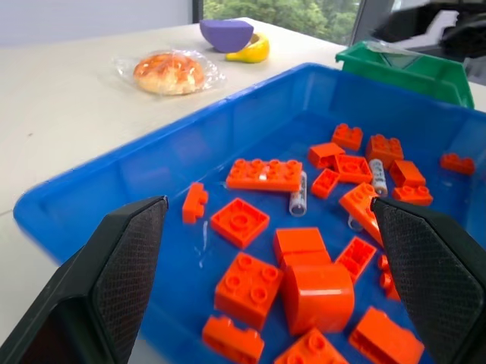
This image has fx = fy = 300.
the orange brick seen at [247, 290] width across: 3 centimetres
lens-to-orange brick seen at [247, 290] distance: 17 centimetres
